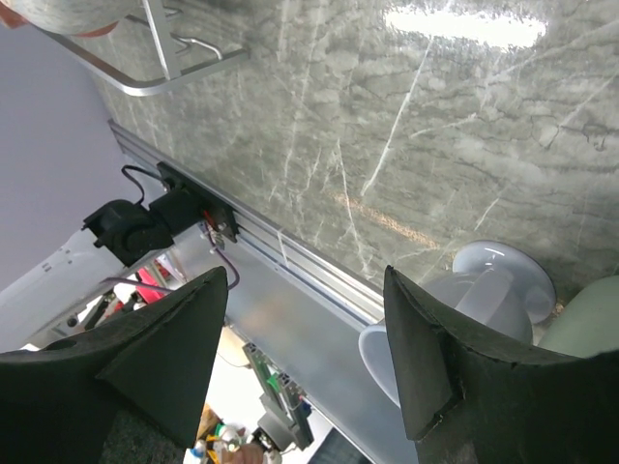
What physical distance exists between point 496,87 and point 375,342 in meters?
0.148

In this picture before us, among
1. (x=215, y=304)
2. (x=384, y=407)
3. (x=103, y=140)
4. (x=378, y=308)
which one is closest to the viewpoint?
(x=215, y=304)

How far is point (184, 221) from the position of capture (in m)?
0.556

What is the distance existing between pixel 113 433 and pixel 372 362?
0.596 ft

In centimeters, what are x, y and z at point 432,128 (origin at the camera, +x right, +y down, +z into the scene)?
(6.7, -5.9, 21.9)

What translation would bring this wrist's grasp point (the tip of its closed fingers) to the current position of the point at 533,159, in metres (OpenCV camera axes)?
(0.114, -0.054, 0.038)

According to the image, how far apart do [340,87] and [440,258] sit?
0.140 meters

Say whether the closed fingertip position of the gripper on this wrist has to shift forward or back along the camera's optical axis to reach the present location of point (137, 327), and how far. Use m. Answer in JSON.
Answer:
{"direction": "back", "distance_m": 0.063}

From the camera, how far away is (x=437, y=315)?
0.309 ft

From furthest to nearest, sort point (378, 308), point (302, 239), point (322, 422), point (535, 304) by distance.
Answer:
point (322, 422) → point (302, 239) → point (378, 308) → point (535, 304)

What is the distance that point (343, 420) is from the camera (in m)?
0.723

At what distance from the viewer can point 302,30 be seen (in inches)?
9.79

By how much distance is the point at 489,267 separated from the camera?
0.790ft

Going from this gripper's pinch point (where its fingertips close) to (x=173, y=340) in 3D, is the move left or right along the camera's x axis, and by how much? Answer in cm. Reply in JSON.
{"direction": "left", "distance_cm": 3.1}

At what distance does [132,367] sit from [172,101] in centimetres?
45.1

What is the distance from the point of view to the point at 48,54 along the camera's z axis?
0.612 metres

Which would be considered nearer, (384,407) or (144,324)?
(144,324)

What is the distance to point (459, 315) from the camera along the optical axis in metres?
0.096

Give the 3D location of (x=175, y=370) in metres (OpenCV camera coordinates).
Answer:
(-0.036, 0.036, 0.097)

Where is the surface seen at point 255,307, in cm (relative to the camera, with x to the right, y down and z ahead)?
(-11.4, 14.7, 71.7)

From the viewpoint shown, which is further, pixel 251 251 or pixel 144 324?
pixel 251 251

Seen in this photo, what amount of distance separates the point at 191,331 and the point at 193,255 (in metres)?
0.778

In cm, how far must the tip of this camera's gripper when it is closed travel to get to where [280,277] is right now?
38.5

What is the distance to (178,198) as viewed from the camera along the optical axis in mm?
553

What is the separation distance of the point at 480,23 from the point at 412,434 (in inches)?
6.73

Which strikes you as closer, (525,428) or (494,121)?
(525,428)

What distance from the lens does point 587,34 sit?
0.478ft
